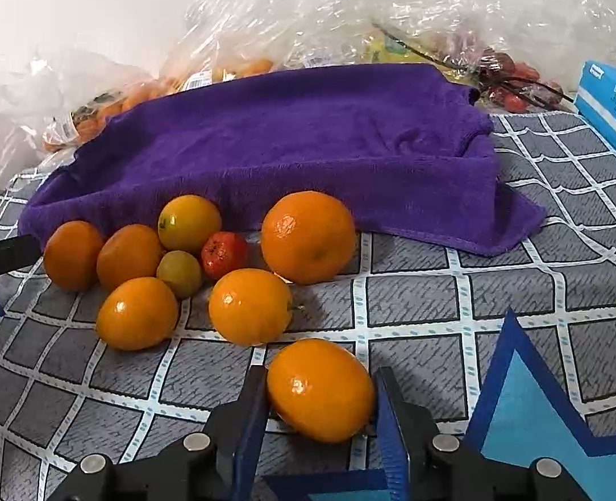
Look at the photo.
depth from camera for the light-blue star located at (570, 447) Looks like 8.2 cm.
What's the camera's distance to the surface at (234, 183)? Close to 17.9 cm.
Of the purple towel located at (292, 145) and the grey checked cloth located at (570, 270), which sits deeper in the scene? The purple towel, I'd say.
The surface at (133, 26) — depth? Its depth is about 42.0 cm.
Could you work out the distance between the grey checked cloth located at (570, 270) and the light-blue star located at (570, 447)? 7.6 cm or so.
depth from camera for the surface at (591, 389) About 9.3 cm.
